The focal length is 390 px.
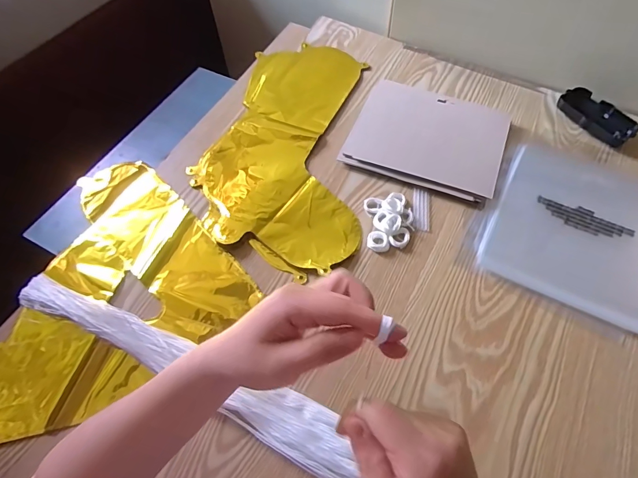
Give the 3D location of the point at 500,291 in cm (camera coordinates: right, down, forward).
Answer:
(21.6, 6.3, 46.9)

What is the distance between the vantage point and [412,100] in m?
0.612

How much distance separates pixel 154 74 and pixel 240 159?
0.681 metres

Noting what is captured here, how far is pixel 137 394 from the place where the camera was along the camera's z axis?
0.296m

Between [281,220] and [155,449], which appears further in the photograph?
[281,220]

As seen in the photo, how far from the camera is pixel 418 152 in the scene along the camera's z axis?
574mm

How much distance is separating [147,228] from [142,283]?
0.080 m

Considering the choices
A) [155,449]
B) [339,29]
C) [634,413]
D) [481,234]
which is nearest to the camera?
[155,449]

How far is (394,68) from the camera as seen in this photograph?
2.221ft

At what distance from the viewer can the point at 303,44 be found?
0.711 meters

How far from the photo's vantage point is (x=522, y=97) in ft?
2.077

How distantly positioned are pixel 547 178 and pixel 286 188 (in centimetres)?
35.5

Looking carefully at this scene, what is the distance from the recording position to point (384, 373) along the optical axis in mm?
425

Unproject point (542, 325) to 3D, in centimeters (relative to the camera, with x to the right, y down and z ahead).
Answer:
(25.4, 9.8, 44.8)

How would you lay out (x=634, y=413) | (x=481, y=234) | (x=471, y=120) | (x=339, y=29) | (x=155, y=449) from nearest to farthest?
(x=155, y=449), (x=634, y=413), (x=481, y=234), (x=471, y=120), (x=339, y=29)

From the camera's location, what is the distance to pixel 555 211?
0.515 m

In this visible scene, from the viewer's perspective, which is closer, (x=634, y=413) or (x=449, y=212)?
(x=634, y=413)

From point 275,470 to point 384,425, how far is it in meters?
0.220

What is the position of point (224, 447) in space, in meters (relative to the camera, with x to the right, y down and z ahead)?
(-0.095, 0.209, 0.395)

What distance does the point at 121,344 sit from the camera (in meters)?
0.427

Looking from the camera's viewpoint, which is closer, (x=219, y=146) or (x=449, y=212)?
(x=449, y=212)

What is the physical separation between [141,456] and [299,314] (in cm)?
18.8

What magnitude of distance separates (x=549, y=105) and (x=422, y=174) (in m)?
0.254
